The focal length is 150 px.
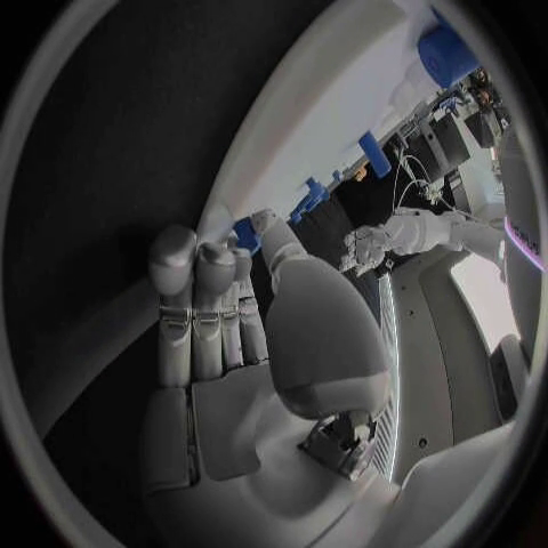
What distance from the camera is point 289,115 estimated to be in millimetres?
42

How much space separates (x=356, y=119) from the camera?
6.5 cm

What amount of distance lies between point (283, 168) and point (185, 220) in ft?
0.205

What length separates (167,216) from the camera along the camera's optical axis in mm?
68

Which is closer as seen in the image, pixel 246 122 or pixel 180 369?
pixel 246 122

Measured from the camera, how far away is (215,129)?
4.8 cm

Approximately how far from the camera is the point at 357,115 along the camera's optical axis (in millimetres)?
61

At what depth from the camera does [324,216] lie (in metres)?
1.734

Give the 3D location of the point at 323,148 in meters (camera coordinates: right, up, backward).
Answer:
(0.033, 0.062, -0.079)

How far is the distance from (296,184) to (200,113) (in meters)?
0.083

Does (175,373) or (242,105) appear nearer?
(242,105)

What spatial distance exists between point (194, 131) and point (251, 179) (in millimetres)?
28

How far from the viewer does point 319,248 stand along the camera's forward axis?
1395 millimetres

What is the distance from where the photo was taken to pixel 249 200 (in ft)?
0.233

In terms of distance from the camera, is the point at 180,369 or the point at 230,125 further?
the point at 180,369

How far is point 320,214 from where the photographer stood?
1.658 meters

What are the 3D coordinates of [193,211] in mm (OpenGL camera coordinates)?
(-46, 30, -83)

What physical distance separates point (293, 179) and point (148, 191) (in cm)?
8.3

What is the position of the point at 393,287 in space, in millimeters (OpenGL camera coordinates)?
(2323, -193, -2338)

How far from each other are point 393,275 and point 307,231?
7.815 ft
